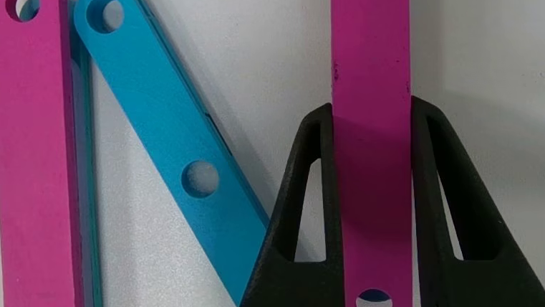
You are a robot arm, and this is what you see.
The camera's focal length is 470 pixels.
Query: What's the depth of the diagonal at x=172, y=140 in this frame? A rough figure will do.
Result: 13 cm.
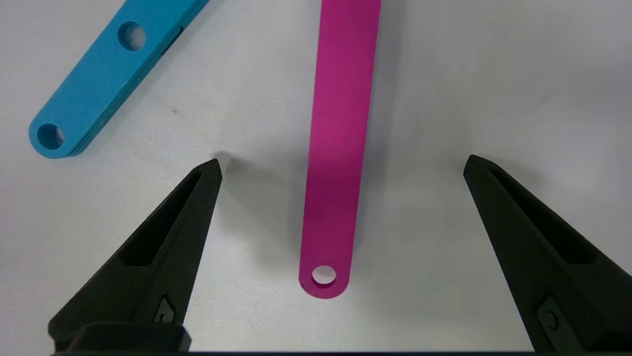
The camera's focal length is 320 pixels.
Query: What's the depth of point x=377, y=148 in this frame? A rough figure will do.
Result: 13 cm.
